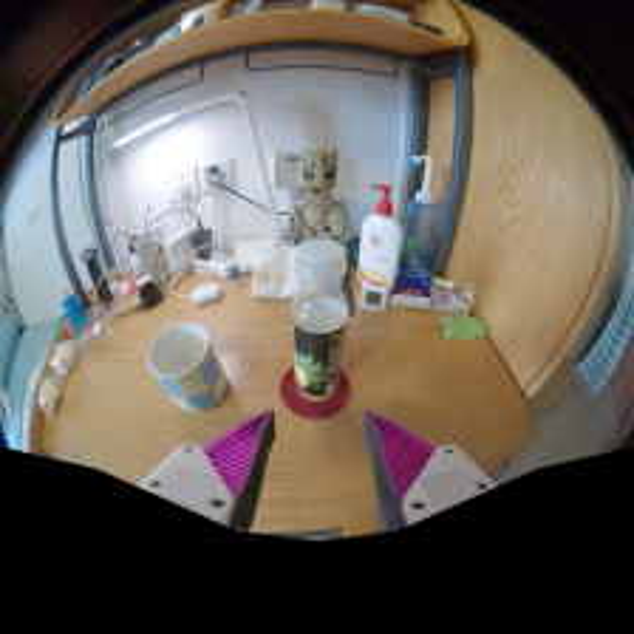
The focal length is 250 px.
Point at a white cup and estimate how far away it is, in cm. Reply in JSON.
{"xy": [182, 360], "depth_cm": 29.7}
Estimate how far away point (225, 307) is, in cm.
43.8
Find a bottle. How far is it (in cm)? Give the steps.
Location: (321, 307)
Endpoints: (292, 321), (346, 321)
Size in pixels = 346 - 292 = 54 px
Physical size ≈ 4.8 cm
Depth = focal length * physical size / size in pixels = 250 * 4.8 / 54 = 22.2 cm
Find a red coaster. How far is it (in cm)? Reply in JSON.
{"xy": [304, 408], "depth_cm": 28.1}
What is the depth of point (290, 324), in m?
0.402
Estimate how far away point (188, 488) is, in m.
0.062
